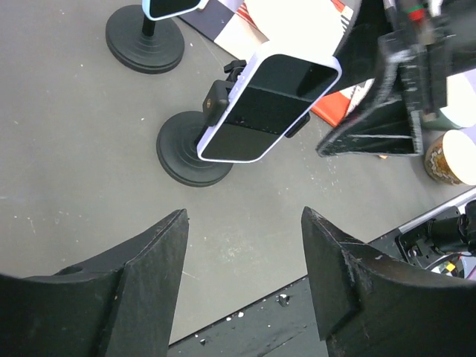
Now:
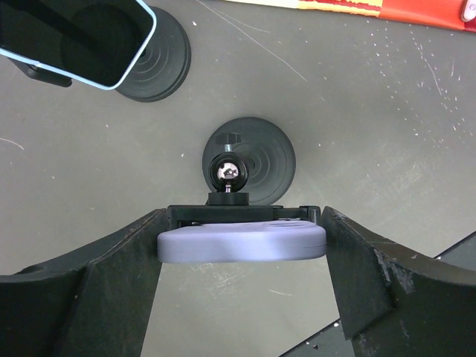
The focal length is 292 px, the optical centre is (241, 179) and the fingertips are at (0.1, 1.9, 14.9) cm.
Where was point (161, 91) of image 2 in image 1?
[148, 65]
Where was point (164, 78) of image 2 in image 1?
[157, 58]
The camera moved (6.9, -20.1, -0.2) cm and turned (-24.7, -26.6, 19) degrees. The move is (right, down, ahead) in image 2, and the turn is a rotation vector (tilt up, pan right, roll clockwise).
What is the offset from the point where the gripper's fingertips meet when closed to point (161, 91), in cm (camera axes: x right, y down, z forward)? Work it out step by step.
In image 1: (148, 65)
Lens distortion: small
Corrected for the turn = (148, 65) rotated by (24.7, 26.6, -19) degrees = (217, -78)
Disparity in y = -78 − 91 = -169 px
Pixels from centre = -78 − 179 = -257 px
Depth = (focal length × move down − pixels from centre × move ahead) / disparity = (292 × (-20.1) − (-257) × (-0.2)) / (-169) = (-5869.2 − 51.4) / (-169) = -5920.6 / (-169) = 35.0 cm
Right of the camera ≈ -9.8 cm
Down from the camera ≈ -10.5 cm
From the fingertips = (right, down, depth) − fingertips = (-9.8, -10.5, 35.0) − (0.1, 1.9, 14.9) = (-9.9, -12.4, 20.1) cm
Between the fingers? no
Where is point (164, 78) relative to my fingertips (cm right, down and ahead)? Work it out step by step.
In image 1: (157, 58)
Lens distortion: small
Corrected for the turn = (157, 58) rotated by (24.7, 26.6, -19) degrees = (223, -94)
Disparity in y = -94 − 78 = -172 px
Pixels from centre = -94 − 179 = -273 px
Depth = (focal length × move down − pixels from centre × move ahead) / disparity = (292 × (-20.1) − (-273) × (-0.2)) / (-172) = (-5869.2 − 54.6) / (-172) = -5923.8 / (-172) = 34.4 cm
Right of the camera = (x − centre x) × depth / focal length = (164 − 241) × 34.4 / 292 = -9.1 cm
Down from the camera = (y − centre y) × depth / focal length = (78 − 179) × 34.4 / 292 = -11.9 cm
From the fingertips = (right, down, depth) − fingertips = (-9.1, -11.9, 34.4) − (0.1, 1.9, 14.9) = (-9.2, -13.8, 19.5) cm
Between the fingers? no
